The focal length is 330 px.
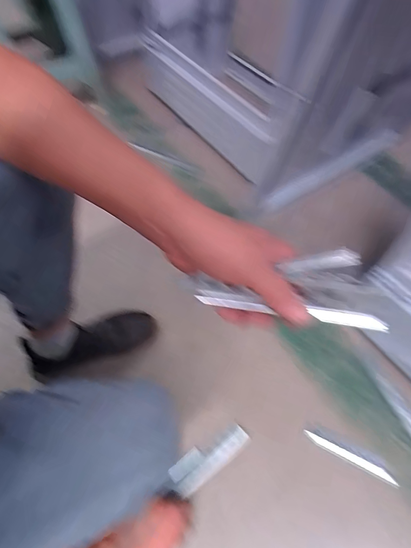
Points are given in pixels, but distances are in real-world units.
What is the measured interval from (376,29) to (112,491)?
2.212ft

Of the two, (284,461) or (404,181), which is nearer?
(284,461)

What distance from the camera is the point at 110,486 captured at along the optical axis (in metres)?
0.355

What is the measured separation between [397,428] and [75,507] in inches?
24.44

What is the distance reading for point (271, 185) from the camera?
3.226ft

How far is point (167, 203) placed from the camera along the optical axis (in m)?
0.260

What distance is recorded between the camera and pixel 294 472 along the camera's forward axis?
638 millimetres

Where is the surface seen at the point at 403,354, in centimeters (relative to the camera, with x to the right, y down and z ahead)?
(41.0, 16.8, 68.1)

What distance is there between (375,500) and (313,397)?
199mm

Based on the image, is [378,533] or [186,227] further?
[378,533]

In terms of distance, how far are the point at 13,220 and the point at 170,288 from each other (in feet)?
1.345

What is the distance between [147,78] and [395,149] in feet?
2.895

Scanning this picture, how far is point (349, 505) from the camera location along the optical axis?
60.5cm

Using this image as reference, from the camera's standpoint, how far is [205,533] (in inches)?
23.17

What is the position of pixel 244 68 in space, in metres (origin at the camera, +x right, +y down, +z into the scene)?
(0.151, -0.802, 1.280)

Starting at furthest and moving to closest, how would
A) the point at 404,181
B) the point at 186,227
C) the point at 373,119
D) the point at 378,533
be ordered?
the point at 404,181 → the point at 373,119 → the point at 378,533 → the point at 186,227

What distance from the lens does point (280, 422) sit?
0.678 metres

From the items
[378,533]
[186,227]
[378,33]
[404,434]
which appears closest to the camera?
[186,227]

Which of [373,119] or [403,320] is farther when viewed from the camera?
[373,119]

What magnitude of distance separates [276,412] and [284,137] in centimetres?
66.9

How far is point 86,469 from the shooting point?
358 millimetres

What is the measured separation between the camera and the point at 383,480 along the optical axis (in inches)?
24.37

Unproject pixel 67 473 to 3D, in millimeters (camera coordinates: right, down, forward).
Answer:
(-146, 212, 349)
